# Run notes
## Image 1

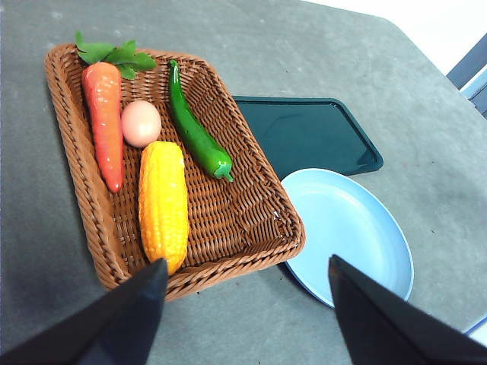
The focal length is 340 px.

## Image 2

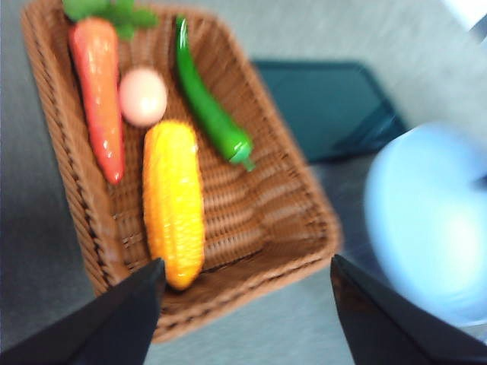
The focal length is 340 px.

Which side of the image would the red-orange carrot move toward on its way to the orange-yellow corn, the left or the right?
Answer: Right
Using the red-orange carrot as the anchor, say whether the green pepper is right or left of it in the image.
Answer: Right
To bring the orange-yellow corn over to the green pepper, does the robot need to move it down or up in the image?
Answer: Up
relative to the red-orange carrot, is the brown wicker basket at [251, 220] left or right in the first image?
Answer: Right
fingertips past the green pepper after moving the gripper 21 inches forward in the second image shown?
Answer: Yes
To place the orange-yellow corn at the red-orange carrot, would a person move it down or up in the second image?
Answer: Up
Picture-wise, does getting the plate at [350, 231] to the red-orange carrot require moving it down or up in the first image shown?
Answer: Up
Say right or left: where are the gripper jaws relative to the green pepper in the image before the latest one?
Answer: Right
